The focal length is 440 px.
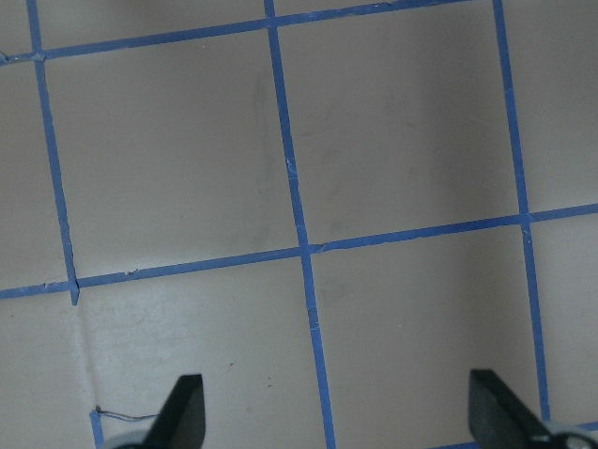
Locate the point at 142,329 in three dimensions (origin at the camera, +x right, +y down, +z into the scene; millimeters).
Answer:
(-166, 111, 465)

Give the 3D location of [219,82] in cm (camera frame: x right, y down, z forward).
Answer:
(-8.3, -14.7, 45.3)

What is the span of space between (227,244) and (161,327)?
0.370 feet

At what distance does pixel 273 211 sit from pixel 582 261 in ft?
1.105

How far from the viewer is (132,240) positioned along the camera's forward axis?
0.460 m

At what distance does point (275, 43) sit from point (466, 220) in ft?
0.894

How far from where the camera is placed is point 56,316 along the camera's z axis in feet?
1.518

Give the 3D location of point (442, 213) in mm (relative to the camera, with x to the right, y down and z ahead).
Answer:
(152, -11, 463)

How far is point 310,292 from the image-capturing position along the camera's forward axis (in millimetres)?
465

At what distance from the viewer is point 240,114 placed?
1.492ft

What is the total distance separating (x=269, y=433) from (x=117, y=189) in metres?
0.307

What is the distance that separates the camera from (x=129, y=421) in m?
0.470

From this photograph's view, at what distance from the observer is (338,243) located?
46.3 cm

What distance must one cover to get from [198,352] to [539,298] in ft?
1.217

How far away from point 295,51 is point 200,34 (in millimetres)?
99

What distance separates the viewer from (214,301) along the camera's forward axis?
464 mm

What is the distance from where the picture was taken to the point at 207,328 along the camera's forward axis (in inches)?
18.33

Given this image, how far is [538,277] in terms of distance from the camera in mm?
468
